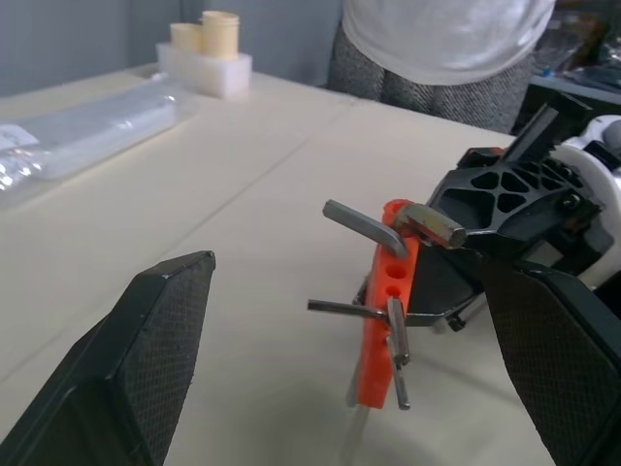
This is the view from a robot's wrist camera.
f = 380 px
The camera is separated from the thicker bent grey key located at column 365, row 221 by 3.8 in.
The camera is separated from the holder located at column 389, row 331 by 3.7 in.
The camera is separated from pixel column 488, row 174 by 4.5 in.
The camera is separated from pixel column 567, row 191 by 4.5 in.
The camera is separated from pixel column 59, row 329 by 8.9 in.
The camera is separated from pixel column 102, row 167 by 15.0 in.
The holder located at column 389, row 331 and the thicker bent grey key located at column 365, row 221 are 1.1 in apart.
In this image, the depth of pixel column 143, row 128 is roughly 16.6 in.
